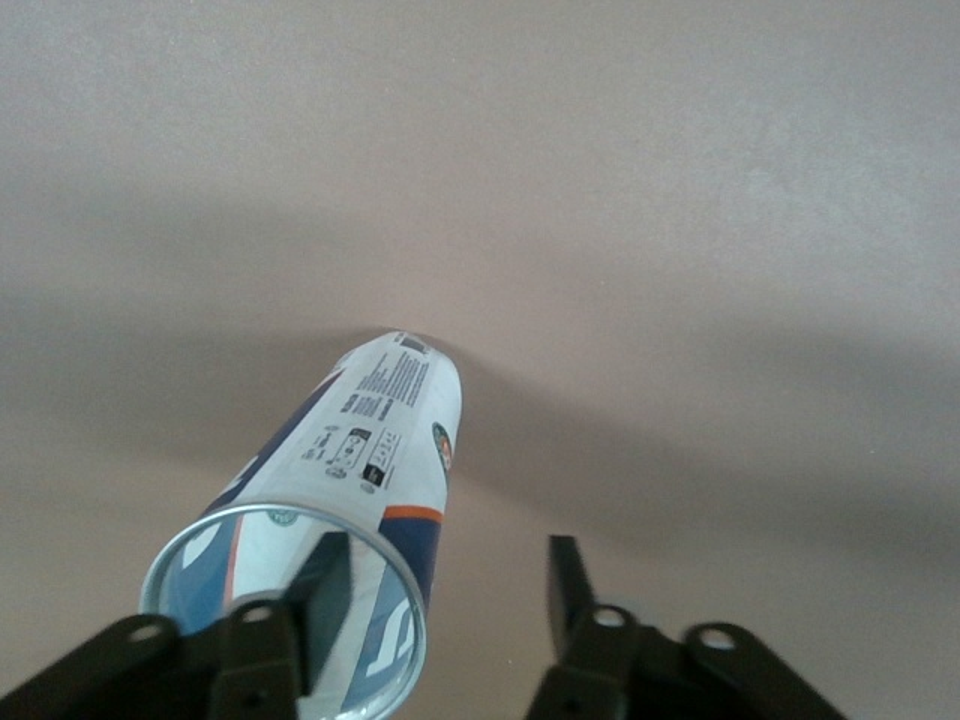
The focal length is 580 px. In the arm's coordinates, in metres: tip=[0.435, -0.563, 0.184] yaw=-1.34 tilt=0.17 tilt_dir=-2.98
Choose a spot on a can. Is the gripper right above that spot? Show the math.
Can: pixel (354, 465)
Going straight down, the gripper lands at: (470, 390)
Offset right in the picture ≈ -0.026 m
Offset up in the picture ≈ 0.034 m (as if seen from straight overhead; perspective puts the point's pixel below the landing spot)
Picture right, in the arm's axes = (cos(yaw), sin(yaw)) = (cos(-1.34), sin(-1.34)) = (0.229, -0.973)
Picture up, in the arm's axes = (-sin(yaw), cos(yaw)) = (0.973, 0.229)
Move = offset right × picture right + offset up × picture up = -0.026 × (0.229, -0.973) + 0.034 × (0.973, 0.229) = (0.027, 0.033) m
Target = tip + move = (0.435, -0.563) + (0.027, 0.033) = (0.462, -0.530) m
Length of the move = √(0.027² + 0.033²) = 0.043 m
Lined up (within 0.02 m)? 0.043 ≥ 0.02, so no
